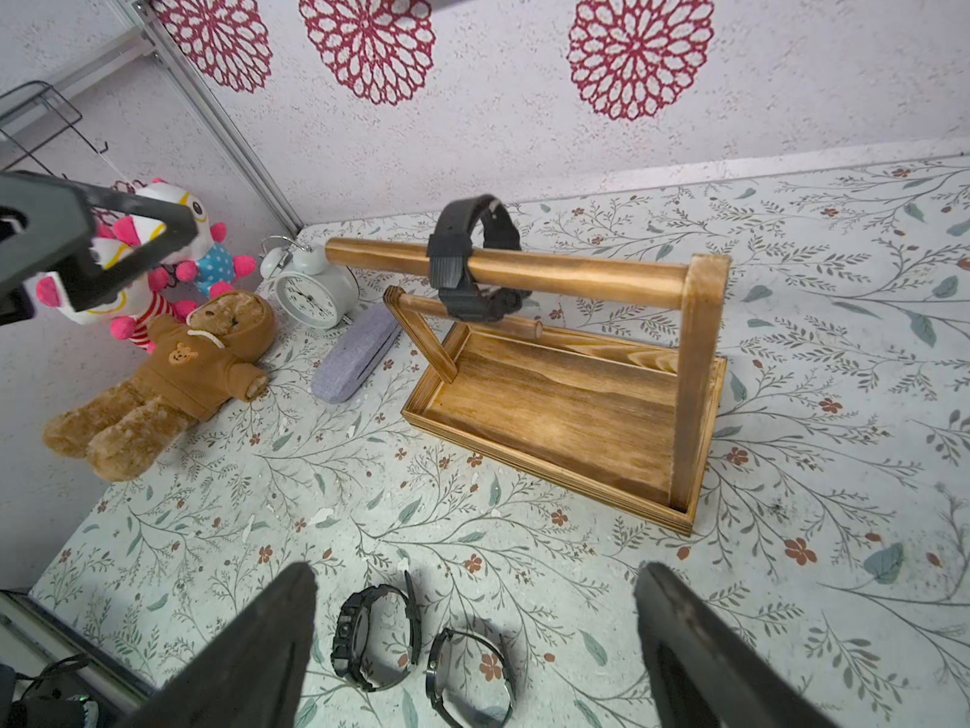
Which way is the black watch at pixel (x=475, y=307) from the fingertips, left or right, and how far? (Unit: cm) Answer: 0.3 cm left to line up with the black watch at pixel (x=475, y=307).
How much more forward travel do the fingers need to be level with the black watch at pixel (x=475, y=307)? (Unit: cm) Answer: Estimated 16.3 cm.
